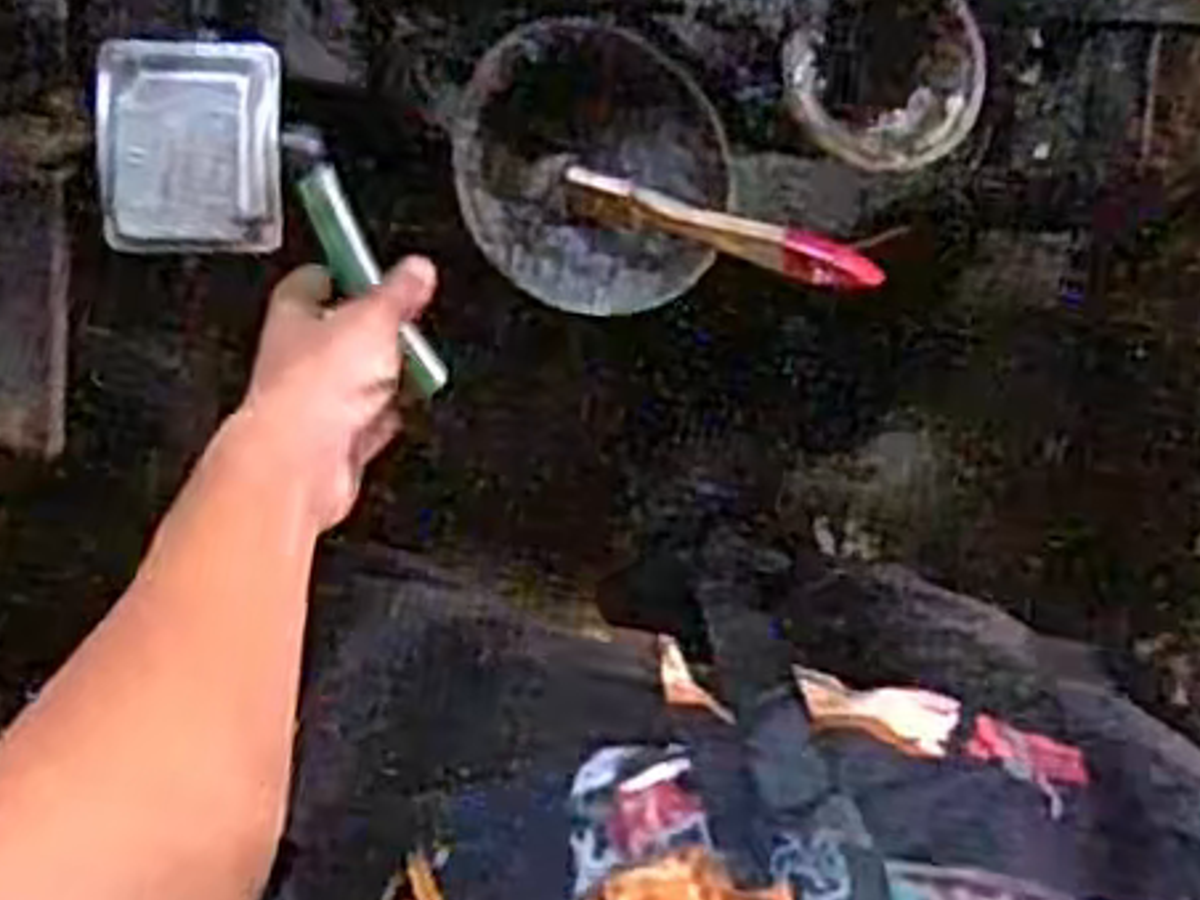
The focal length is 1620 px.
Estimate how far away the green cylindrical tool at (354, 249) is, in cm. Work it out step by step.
Edge pixels: (283, 131), (431, 400)
True size parallel to the image plane ≈ 13.0 cm
Apparent size = √((431 − 283)² + (400 − 131)²) = 307 px
Depth = focal length × true size ÷ apparent size = 1620 × 13.0 ÷ 307 = 68.6 cm
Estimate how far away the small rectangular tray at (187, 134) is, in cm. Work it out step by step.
Edge pixels: (187, 40), (187, 254)
True size parallel to the image plane ≈ 8.8 cm
Apparent size = 254 − 40 = 214 px
Depth = focal length × true size ÷ apparent size = 1620 × 8.8 ÷ 214 = 66.6 cm
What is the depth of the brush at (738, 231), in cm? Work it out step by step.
Edge pixels: (556, 181), (884, 283)
True size parallel to the image plane ≈ 14.4 cm
Apparent size = √((884 − 556)² + (283 − 181)²) = 343 px
Depth = focal length × true size ÷ apparent size = 1620 × 14.4 ÷ 343 = 68.0 cm
